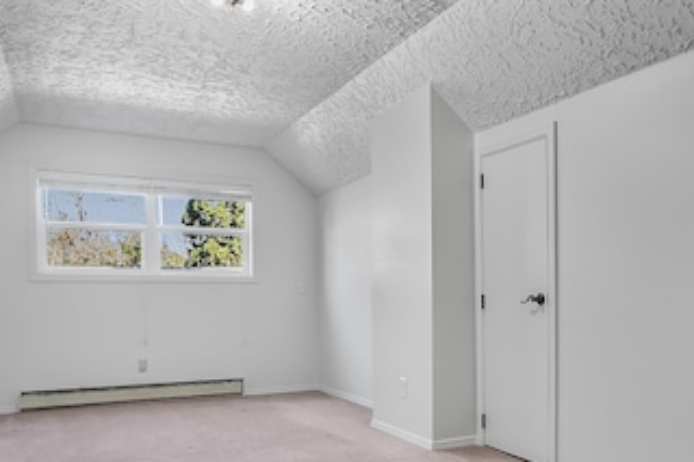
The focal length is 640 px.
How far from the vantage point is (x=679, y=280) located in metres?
2.55

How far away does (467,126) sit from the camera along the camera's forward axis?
13.2 feet

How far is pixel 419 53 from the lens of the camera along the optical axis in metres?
3.77

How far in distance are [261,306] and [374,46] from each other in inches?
134

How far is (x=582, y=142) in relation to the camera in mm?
3166

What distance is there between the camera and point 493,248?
3.82m

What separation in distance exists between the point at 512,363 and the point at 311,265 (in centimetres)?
350

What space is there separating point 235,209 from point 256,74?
2310 millimetres

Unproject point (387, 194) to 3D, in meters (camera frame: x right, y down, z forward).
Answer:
(0.30, -0.25, 4.54)

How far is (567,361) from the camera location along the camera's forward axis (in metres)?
3.17

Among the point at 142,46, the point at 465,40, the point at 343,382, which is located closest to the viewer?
the point at 465,40

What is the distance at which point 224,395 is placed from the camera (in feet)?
20.6

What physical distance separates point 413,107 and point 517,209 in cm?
102

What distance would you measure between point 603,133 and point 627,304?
85 centimetres

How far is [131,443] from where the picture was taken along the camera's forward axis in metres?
4.31

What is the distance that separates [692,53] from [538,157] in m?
1.02

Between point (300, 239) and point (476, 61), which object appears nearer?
point (476, 61)

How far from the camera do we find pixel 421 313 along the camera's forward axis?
13.2ft

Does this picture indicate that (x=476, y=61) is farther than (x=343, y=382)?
No

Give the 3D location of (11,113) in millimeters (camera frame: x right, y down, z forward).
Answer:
(-2603, -886, 5646)

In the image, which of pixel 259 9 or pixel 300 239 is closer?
pixel 259 9

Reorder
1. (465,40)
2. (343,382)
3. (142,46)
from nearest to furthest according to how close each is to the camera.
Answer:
(465,40) → (142,46) → (343,382)

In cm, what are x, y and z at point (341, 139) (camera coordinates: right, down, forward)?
(-1, -73, 540)
